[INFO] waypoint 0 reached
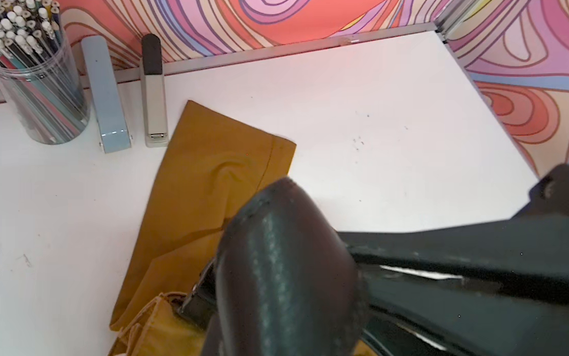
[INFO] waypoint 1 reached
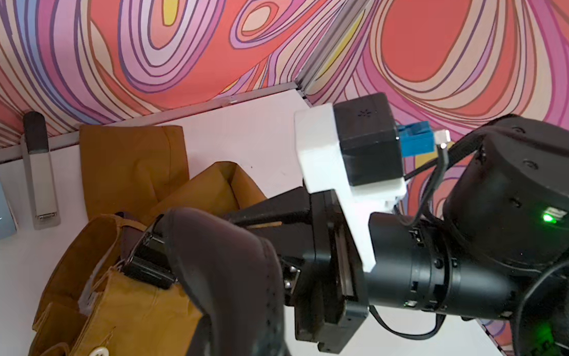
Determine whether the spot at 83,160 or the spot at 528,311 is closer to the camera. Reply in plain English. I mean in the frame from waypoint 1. The spot at 528,311 is closer.
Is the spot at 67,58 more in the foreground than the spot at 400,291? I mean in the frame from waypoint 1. Nope
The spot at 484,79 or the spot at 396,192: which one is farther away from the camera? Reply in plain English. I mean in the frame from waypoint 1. The more distant is the spot at 484,79.
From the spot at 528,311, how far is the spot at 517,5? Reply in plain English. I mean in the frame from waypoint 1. Close to 56.8 centimeters.
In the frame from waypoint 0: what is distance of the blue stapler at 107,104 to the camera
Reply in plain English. Somewhere near 41.2 centimeters.
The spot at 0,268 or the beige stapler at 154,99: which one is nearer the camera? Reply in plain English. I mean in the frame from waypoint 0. Looks like the spot at 0,268.
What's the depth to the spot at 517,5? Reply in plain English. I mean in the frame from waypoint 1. 61.9 centimeters, roughly.
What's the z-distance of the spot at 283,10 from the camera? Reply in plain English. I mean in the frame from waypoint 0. It's 57.3 centimeters away.
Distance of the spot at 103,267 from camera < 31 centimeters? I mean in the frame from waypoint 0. Nope
